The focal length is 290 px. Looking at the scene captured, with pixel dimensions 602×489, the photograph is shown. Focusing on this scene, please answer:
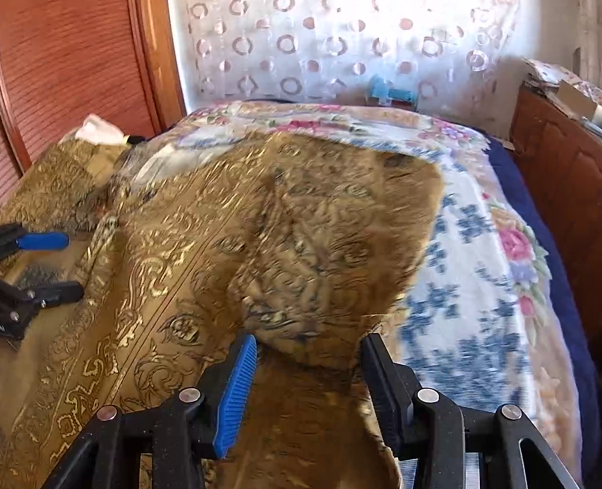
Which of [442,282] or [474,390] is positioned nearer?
[474,390]

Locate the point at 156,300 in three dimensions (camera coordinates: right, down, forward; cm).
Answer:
(-9.0, 3.3, 16.4)

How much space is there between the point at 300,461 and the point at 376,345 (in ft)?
0.24

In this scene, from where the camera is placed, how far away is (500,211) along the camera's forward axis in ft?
2.23

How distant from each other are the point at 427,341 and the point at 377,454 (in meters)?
0.08

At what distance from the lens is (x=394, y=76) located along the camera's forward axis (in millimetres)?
1594

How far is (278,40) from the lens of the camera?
1.57 meters

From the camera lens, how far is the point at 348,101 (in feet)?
5.85

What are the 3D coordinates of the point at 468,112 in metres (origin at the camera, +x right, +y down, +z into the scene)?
(1.095, -0.911, 1.582)

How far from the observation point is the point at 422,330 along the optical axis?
16.7cm

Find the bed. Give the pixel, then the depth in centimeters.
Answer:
(475, 238), 22.5 centimeters

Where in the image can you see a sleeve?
[325, 238]

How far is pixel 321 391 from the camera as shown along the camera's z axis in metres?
0.14

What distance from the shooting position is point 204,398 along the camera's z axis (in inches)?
2.88

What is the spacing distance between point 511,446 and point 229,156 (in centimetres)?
28.1

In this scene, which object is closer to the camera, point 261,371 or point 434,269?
point 261,371

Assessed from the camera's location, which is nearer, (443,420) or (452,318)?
(443,420)

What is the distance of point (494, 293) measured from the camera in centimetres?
18.2

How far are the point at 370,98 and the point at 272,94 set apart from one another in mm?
679
